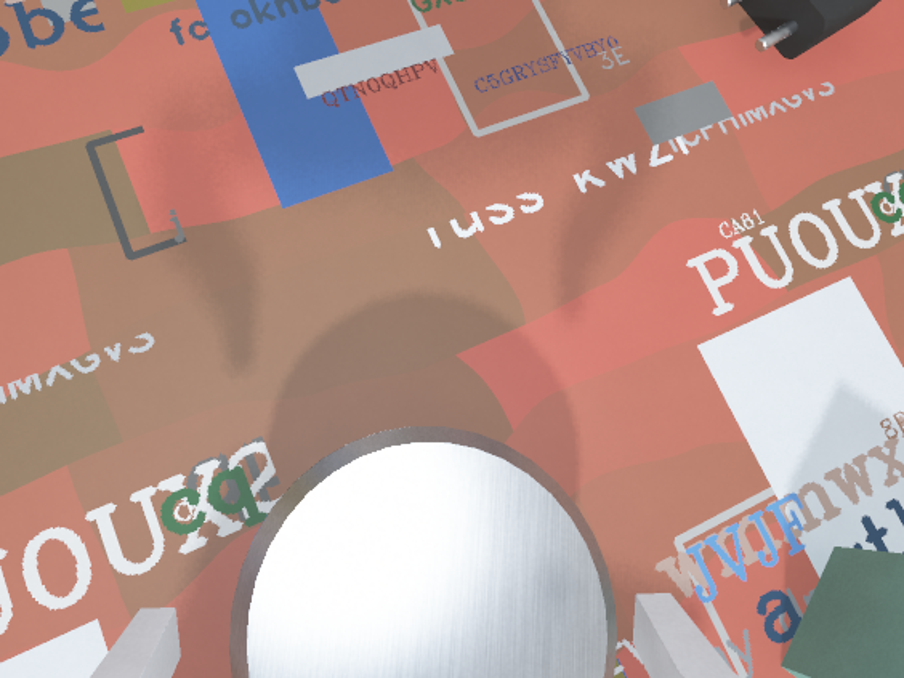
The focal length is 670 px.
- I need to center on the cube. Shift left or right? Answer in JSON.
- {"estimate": "right"}
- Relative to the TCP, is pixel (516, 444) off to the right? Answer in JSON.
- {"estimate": true}
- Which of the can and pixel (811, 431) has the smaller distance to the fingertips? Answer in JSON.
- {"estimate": "can"}
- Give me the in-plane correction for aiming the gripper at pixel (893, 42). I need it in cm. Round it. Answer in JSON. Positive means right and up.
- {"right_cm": 18, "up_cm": 13}
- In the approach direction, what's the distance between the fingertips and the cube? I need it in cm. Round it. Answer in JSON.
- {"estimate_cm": 4}
